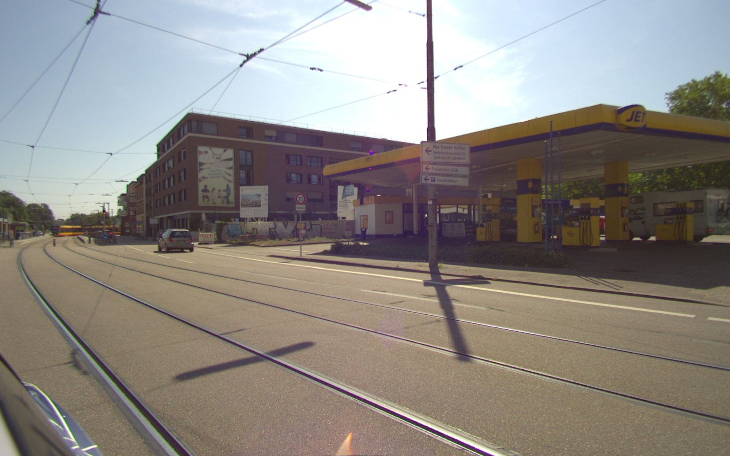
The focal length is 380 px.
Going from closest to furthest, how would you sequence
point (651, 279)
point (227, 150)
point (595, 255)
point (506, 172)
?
point (651, 279) → point (595, 255) → point (506, 172) → point (227, 150)

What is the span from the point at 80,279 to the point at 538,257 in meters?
14.9

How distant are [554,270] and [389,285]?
5711mm

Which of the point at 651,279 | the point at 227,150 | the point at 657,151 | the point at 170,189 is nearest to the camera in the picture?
the point at 651,279

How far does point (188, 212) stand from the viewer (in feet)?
177

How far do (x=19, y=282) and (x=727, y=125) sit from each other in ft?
89.0

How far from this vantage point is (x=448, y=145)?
1379cm

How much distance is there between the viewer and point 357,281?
10567 mm

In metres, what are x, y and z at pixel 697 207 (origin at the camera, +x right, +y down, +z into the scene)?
(18.13, -1.02, 20.34)

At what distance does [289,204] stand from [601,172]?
144ft

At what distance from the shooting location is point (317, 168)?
6358cm

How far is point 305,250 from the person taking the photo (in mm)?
26782

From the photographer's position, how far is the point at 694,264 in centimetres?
1230

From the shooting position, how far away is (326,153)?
64.6 metres

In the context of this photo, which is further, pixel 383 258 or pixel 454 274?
pixel 383 258

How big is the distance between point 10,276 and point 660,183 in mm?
61750

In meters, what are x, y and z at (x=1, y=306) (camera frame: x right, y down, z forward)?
(-7.25, 1.57, 7.69)

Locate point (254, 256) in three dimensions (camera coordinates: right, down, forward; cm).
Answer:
(-652, 177, 2349)

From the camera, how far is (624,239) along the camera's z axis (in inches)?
885

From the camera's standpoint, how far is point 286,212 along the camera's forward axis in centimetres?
6055

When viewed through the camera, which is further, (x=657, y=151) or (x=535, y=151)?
(x=657, y=151)

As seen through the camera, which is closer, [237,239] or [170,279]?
[170,279]

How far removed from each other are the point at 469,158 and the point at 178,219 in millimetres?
55501
